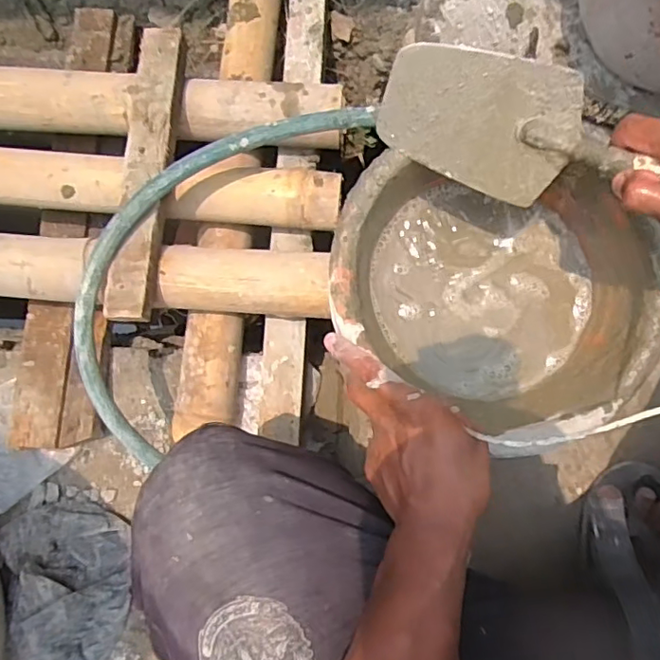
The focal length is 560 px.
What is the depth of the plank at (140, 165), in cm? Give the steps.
Opposite edges: (162, 27), (127, 320)
Physical size ~ 30.8 cm
Size in pixels = sqrt((162 - 127)**2 + (320 - 27)**2) = 295 px
Depth = focal length * physical size / size in pixels = 560 * 30.8 / 295 = 58.5 cm
